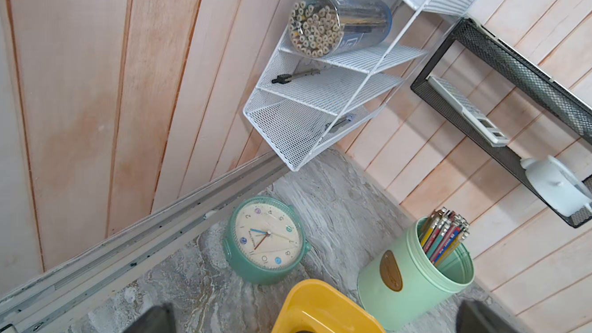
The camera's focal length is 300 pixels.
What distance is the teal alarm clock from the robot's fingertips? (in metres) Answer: 0.366
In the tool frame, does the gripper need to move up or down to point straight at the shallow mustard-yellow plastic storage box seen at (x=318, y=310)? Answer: down
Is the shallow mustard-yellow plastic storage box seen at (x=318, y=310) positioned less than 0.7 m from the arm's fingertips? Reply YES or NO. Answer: YES
